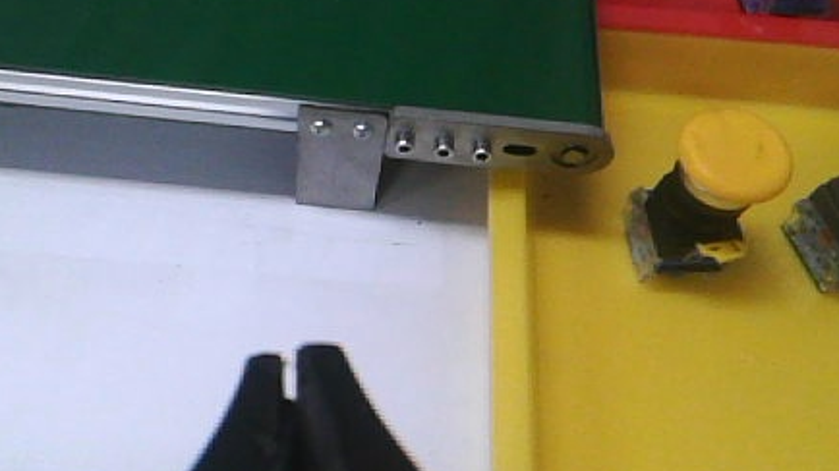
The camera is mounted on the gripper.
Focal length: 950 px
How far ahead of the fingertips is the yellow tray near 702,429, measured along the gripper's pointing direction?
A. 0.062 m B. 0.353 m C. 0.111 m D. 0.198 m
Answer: D
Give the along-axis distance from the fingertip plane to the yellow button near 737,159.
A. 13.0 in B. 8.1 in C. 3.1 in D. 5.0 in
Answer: B
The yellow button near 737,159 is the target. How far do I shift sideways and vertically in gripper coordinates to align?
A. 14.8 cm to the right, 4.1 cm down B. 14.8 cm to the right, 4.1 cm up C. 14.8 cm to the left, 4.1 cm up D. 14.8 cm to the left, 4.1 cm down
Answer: A
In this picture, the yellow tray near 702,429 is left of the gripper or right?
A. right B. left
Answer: A
